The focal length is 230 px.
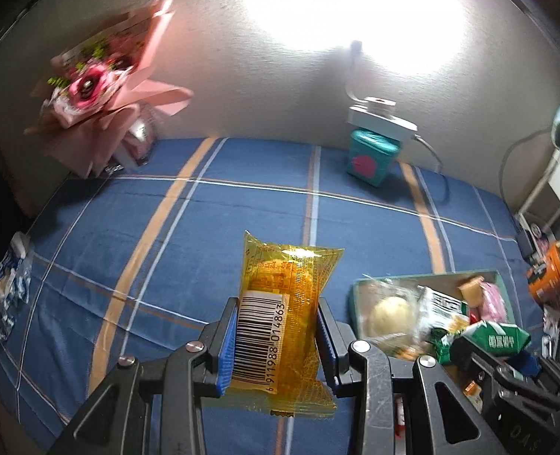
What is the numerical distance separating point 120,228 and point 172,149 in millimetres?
223

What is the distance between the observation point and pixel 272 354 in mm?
91

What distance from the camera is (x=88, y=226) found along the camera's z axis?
0.306 meters

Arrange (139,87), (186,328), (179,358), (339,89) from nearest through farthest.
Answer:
(179,358), (186,328), (139,87), (339,89)

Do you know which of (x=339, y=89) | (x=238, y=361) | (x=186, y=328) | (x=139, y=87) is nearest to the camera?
(x=238, y=361)

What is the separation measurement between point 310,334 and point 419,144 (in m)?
0.493

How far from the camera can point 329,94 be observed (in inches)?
14.85

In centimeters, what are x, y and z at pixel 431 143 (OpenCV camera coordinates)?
(33.6, -19.5, 40.3)

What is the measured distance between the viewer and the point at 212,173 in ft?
1.282

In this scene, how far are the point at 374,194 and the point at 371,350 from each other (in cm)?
34.7

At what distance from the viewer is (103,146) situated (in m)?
0.279

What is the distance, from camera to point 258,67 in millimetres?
350

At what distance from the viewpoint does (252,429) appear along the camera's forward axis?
0.516ft

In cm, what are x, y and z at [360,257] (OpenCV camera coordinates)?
(10.8, 3.9, 29.2)

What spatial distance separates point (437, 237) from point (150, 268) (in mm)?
443

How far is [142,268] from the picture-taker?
0.871 ft

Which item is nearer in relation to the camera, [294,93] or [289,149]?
[294,93]

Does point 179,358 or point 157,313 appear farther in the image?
point 157,313

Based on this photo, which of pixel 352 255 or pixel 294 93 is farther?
pixel 294 93

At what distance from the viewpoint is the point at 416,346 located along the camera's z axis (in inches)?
6.92

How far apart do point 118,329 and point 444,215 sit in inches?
21.97

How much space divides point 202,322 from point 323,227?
203 millimetres

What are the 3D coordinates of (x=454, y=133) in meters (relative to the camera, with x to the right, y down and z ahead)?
(0.385, -0.219, 0.367)
